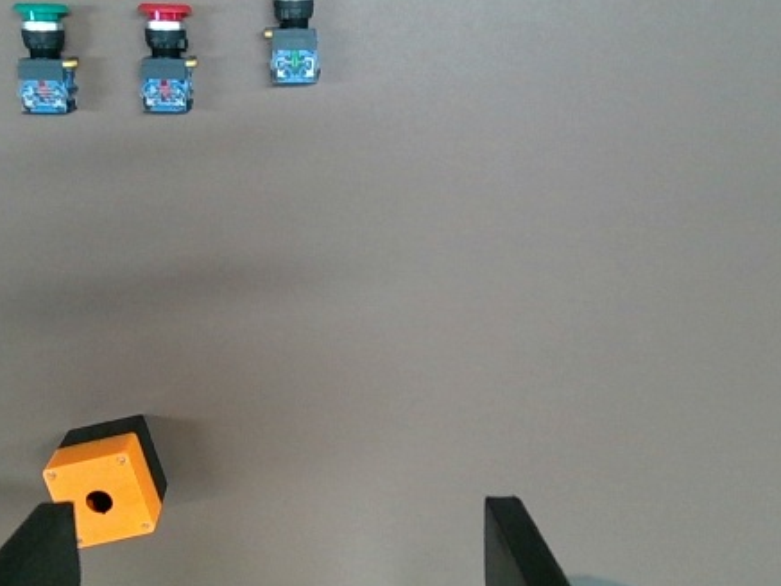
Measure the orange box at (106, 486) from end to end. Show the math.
Real span: about 9.8 cm
Opposite edges: (92, 425), (118, 538)
Span in pixels = sqrt((118 - 92)^2 + (538 - 425)^2) = 116 px
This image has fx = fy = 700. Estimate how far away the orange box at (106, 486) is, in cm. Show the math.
Depth = focal length * real span / span in pixels = 700 * 9.8 / 116 = 59.1 cm
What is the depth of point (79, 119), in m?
0.54
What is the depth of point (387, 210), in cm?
56.9
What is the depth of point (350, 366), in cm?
60.7
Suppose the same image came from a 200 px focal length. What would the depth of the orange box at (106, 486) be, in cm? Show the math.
Depth = focal length * real span / span in pixels = 200 * 9.8 / 116 = 16.9 cm
